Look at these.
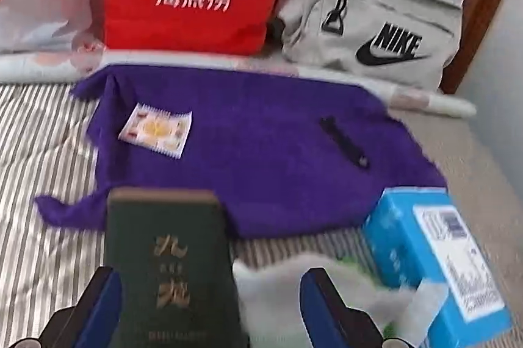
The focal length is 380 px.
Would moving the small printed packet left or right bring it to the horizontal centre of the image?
Right.
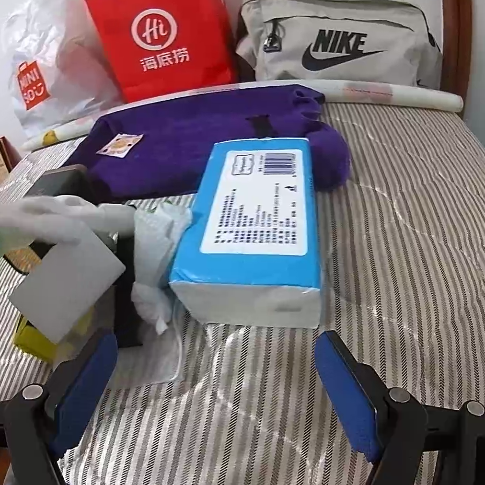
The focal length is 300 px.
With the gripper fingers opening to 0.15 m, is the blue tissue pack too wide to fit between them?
Nope.
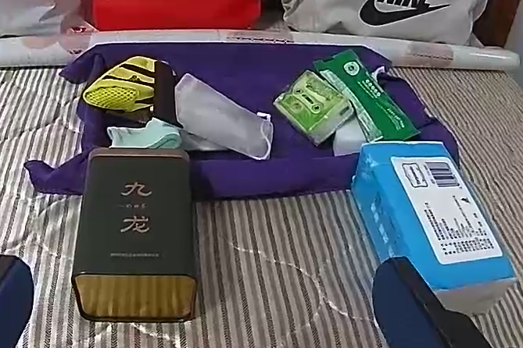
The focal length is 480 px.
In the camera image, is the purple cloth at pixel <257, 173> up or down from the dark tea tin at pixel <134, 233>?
Up.
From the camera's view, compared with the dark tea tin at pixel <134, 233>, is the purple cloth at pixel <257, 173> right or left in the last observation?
Right.
